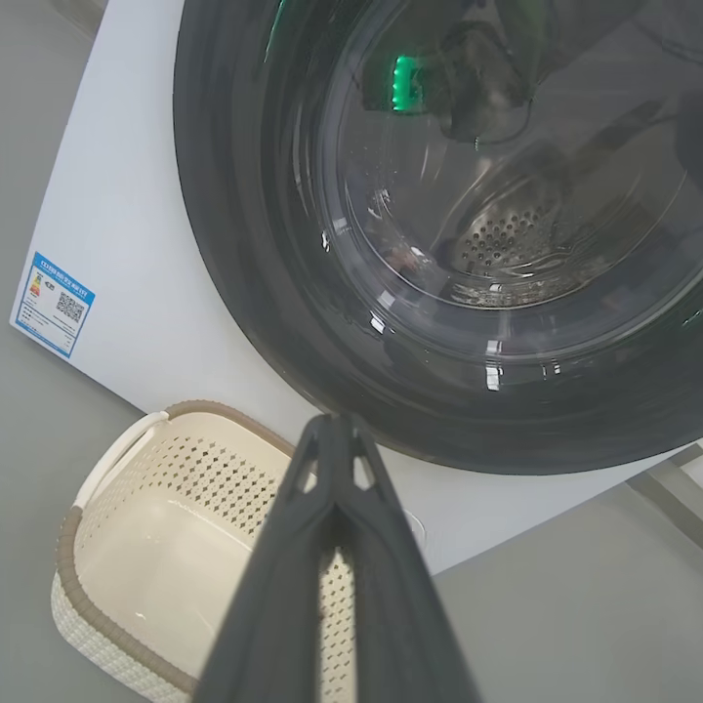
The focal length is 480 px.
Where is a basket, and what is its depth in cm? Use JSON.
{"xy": [178, 491], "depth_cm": 52.8}
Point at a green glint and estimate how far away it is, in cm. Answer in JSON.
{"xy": [403, 69], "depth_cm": 34.5}
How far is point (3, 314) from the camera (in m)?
0.562
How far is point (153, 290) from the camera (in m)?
0.462
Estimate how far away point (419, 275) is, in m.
0.435
